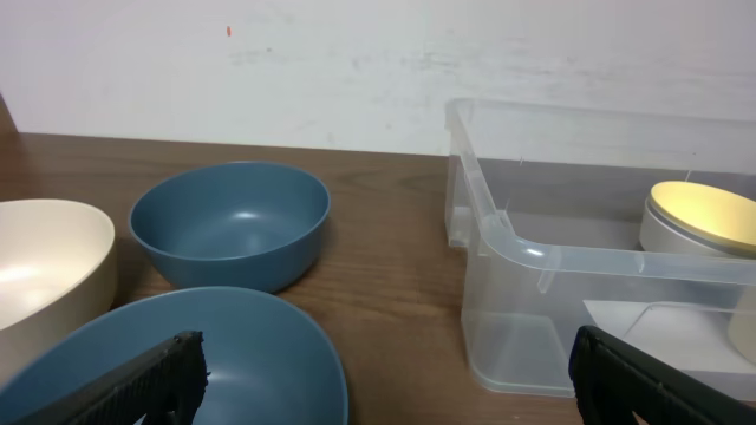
Would the blue bowl @ (227, 222) be too far away for the gripper fingertips to reach if they can move at most 200mm in a straight line? (Y/N)
Answer:
Y
Pretend the robot grabs the cream bowl @ (56, 231) and brings it to the blue bowl @ (227, 222). Does the gripper carry it left or right in the frame?
Answer:
right
